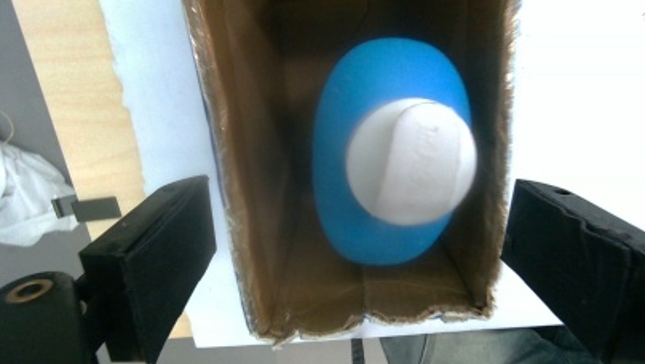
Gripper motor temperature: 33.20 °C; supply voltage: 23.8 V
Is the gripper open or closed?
The gripper is open, with its two black fingers spread wide apart.
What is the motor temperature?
The gripper motor temperature is 33.20 °C.
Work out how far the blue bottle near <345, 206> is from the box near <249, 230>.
42 mm
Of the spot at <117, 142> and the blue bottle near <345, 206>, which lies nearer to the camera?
the blue bottle near <345, 206>
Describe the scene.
An open cardboard box sits on a white surface between two black gripper fingers, with a blue bottle with a white cap inside it. A strip of light wood and some white fabric are visible on the left.
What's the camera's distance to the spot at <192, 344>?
1070 mm
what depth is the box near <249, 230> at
132 mm
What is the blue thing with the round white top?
A bottle with a cap
